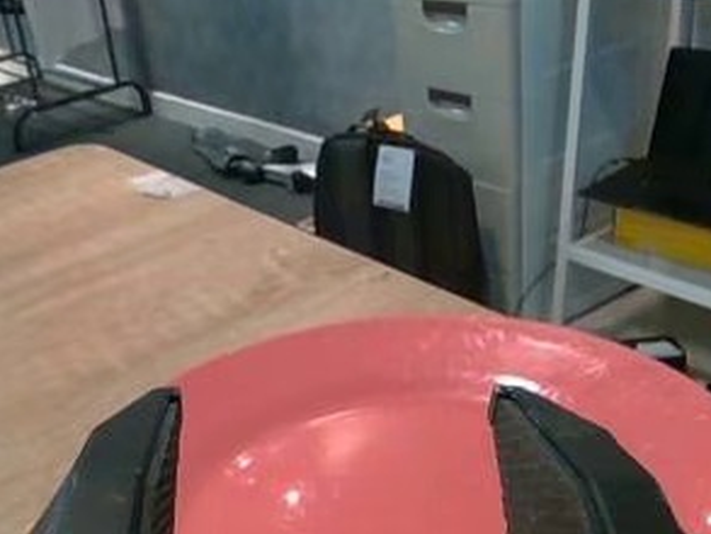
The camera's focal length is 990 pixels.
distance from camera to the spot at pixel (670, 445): 31 centimetres
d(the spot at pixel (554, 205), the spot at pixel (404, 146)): 27 centimetres
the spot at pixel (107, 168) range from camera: 66 centimetres
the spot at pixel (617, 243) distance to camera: 151 centimetres
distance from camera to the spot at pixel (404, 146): 146 centimetres
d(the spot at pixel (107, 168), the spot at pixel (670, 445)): 46 centimetres
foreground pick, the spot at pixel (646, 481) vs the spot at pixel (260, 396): the spot at pixel (646, 481)
